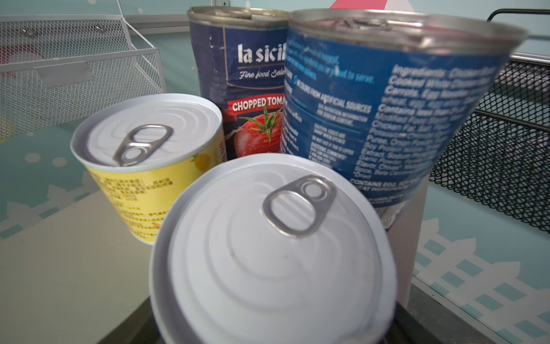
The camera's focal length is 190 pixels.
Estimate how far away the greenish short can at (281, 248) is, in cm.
5.9
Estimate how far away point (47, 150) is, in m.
0.390
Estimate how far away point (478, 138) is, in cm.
16.8
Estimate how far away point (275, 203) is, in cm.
7.3
